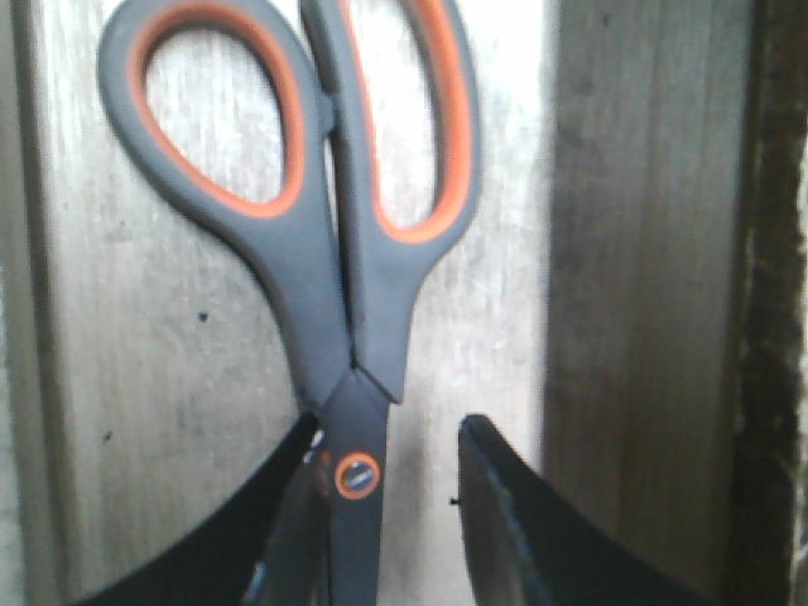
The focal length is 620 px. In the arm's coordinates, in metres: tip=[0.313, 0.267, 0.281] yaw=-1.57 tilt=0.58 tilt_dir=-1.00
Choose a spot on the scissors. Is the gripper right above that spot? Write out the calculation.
Scissors: pixel (342, 317)
Going straight down, the gripper lands at: (359, 428)
Gap right in the picture ~ -0.003 m
Gap up in the picture ~ 0.025 m
Picture right, in the arm's axes = (cos(yaw), sin(yaw)) = (cos(-1.57), sin(-1.57)) = (0.001, -1.000)
Picture up, in the arm's axes = (-sin(yaw), cos(yaw)) = (1.000, 0.001)
Move = gap right * picture right + gap up * picture up = -0.003 * (0.001, -1.000) + 0.025 * (1.000, 0.001) = (0.025, 0.003) m
Goal = tip + move = (0.313, 0.267) + (0.025, 0.003) = (0.338, 0.270) m
Length of the move = sqrt(0.025**2 + 0.003**2) = 0.025 m
Lined up (within 0.02 m)? 0.025 >= 0.02, so no
